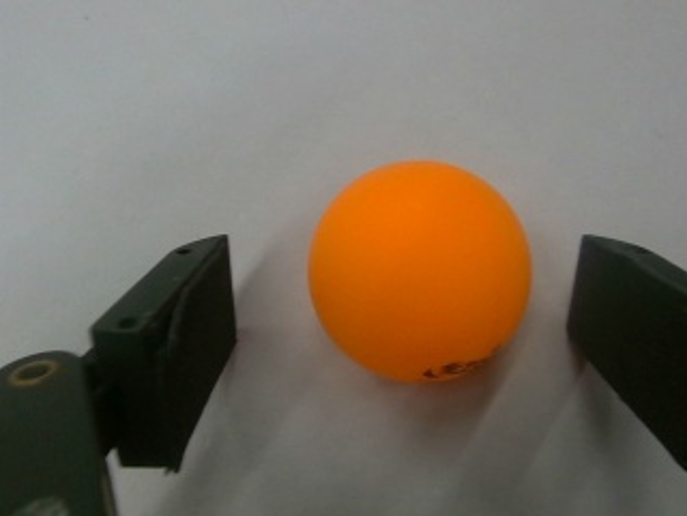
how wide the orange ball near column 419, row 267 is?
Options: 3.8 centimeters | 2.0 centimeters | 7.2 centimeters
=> 3.8 centimeters
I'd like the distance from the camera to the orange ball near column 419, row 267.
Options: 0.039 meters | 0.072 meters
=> 0.072 meters
